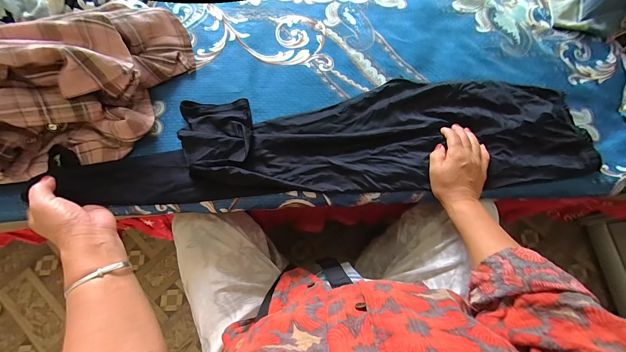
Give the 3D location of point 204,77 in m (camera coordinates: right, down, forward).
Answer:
(-0.194, -0.176, 0.475)

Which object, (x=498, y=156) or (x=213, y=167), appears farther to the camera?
(x=498, y=156)

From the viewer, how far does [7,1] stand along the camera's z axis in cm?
39.5

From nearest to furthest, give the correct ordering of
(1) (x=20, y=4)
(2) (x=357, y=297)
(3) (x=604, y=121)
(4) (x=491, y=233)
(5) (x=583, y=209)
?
(2) (x=357, y=297), (4) (x=491, y=233), (1) (x=20, y=4), (3) (x=604, y=121), (5) (x=583, y=209)

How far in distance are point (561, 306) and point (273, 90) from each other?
0.48 metres

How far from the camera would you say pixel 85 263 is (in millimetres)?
299

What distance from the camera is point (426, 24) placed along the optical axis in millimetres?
538

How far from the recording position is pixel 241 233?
48.0 cm

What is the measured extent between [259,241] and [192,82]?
32.4 cm

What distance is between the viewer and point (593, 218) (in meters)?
0.83

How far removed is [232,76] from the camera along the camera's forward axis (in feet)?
1.56

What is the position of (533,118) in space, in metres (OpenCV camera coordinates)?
(0.381, -0.099, 0.458)

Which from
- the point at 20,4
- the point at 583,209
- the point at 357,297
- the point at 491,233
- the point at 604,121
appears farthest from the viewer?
the point at 583,209

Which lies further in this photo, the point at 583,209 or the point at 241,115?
the point at 583,209

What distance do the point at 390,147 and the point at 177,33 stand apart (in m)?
0.43

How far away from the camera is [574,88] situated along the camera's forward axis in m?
0.51

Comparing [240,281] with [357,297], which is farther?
[240,281]

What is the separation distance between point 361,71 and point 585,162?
41.0cm

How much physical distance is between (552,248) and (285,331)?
1053 millimetres

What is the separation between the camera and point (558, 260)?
889 mm

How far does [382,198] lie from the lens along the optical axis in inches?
17.13

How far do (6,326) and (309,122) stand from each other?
104.5cm

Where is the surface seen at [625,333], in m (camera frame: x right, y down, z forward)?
(0.273, 0.138, 0.232)
